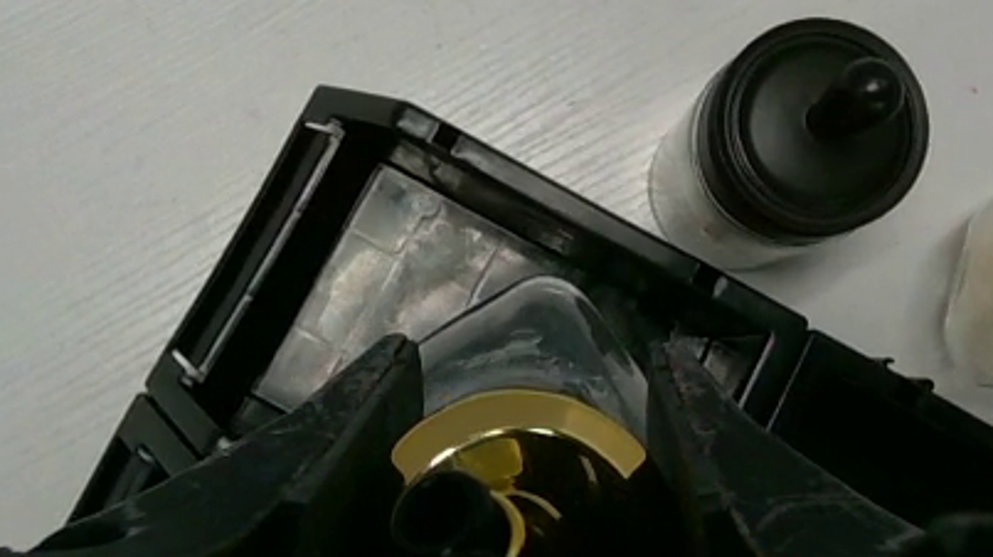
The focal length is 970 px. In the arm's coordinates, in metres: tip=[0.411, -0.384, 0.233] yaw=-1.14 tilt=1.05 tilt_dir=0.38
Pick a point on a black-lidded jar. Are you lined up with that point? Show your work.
Black-lidded jar: at (804, 141)
Spot straight below the gripper: (503, 386)
Gap right in the picture ~ 0.079 m
Gap up in the picture ~ 0.066 m
Picture right, in the arm's axes = (cos(yaw), sin(yaw)) = (cos(-1.14), sin(-1.14)) = (0.418, -0.909)
Picture up, in the arm's axes = (-sin(yaw), cos(yaw)) = (0.909, 0.418)
Move = gap right * picture right + gap up * picture up = 0.079 * (0.418, -0.909) + 0.066 * (0.909, 0.418) = (0.093, -0.044) m
Goal = tip + move = (0.411, -0.384) + (0.093, -0.044) = (0.504, -0.428) m
Distance to move = sqrt(0.093**2 + (-0.044)**2) = 0.103 m
Lined up (within 0.02 m)? 0.103 >= 0.02, so no
